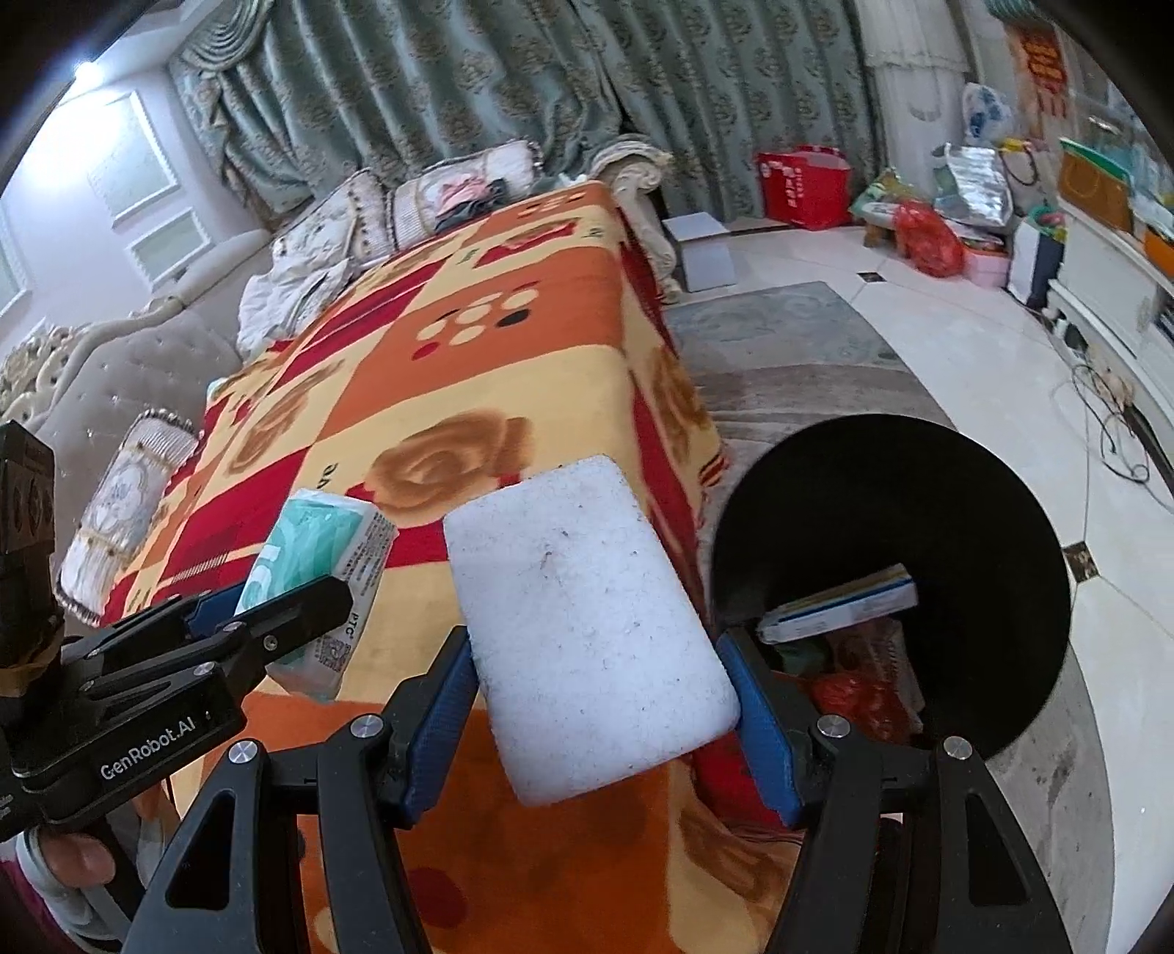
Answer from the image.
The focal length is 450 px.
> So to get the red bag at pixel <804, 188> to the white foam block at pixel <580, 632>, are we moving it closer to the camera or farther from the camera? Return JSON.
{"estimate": "closer"}
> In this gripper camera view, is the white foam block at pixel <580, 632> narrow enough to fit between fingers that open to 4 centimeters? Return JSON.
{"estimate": false}
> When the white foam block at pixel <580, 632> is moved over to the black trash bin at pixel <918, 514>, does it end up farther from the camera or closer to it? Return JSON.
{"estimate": "farther"}
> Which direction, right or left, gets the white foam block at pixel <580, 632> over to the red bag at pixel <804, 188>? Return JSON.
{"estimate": "right"}
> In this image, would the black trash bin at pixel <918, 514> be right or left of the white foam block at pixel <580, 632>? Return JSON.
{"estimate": "right"}
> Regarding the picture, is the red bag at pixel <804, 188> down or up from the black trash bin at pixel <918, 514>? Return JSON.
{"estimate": "up"}
